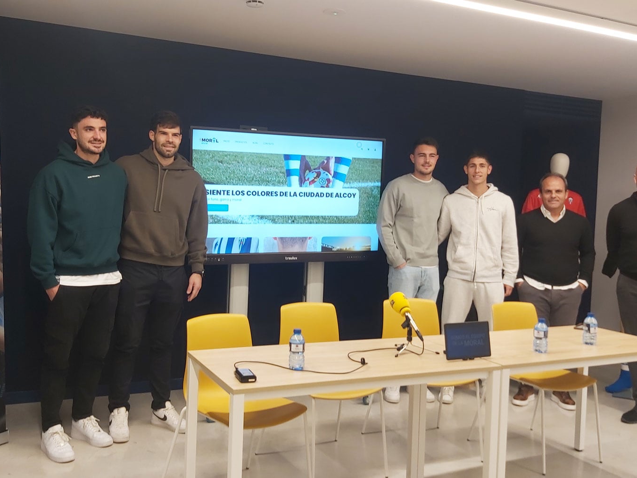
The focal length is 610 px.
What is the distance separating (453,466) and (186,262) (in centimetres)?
234

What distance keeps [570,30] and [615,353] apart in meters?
2.07

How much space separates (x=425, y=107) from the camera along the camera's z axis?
18.1 ft

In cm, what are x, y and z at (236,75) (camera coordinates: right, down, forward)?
(-64, -127, 469)

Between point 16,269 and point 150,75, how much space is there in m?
1.66

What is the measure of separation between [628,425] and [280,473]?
2559mm

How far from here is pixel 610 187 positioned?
21.1 ft

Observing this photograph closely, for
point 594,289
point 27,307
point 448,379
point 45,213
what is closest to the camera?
point 448,379

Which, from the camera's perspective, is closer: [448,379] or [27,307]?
[448,379]

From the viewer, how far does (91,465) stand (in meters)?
3.24

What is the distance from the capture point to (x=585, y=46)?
4302mm

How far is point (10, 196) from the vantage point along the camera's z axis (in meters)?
3.99

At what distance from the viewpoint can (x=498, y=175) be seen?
5966 millimetres

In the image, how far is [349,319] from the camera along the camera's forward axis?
5.34 meters

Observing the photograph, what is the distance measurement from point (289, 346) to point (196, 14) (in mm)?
2203

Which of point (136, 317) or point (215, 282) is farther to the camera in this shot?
point (215, 282)

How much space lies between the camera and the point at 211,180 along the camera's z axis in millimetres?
4209

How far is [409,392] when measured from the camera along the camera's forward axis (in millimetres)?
3043

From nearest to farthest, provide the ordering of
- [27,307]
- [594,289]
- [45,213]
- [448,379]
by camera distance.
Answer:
[448,379]
[45,213]
[27,307]
[594,289]

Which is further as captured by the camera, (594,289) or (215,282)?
(594,289)

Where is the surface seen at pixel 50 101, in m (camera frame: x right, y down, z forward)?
(-1.83, -0.93, 4.07)

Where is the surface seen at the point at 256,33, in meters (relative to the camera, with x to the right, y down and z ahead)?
(-0.43, -1.41, 4.17)

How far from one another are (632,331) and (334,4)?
3073 millimetres
